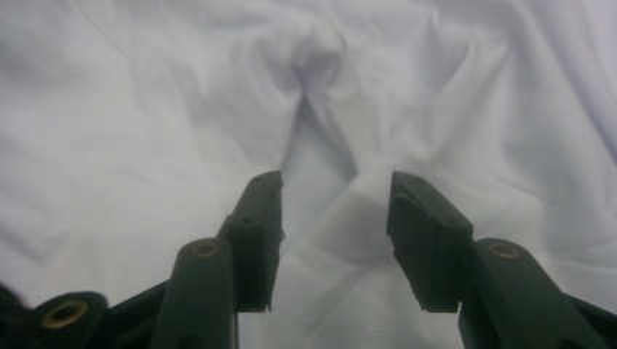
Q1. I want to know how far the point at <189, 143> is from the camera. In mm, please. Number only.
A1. 159

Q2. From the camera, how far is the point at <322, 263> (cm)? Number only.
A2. 13.9

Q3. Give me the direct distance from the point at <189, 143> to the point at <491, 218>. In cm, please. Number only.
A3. 14.6

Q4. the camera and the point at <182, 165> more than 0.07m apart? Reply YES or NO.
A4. YES

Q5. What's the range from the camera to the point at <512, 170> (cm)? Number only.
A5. 14.4

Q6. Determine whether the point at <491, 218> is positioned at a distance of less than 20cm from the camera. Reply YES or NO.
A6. YES

